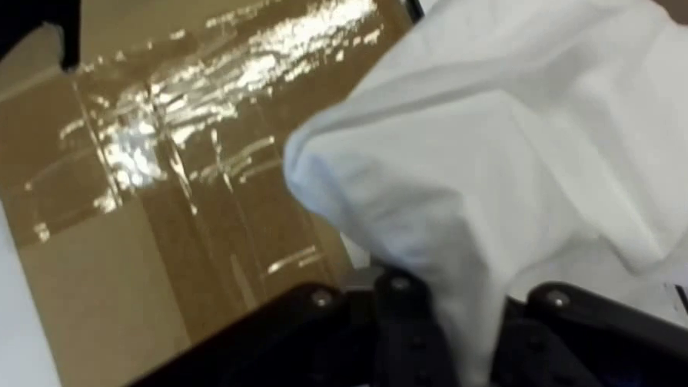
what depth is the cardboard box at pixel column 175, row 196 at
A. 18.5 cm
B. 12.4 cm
A. 18.5 cm
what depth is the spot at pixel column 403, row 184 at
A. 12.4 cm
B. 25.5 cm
A. 12.4 cm
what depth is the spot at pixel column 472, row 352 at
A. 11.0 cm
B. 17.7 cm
A. 11.0 cm
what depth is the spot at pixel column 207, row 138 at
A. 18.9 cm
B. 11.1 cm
A. 18.9 cm
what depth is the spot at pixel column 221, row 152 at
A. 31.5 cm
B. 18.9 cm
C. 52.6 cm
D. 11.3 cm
B. 18.9 cm
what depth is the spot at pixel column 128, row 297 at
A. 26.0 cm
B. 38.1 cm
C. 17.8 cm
C. 17.8 cm
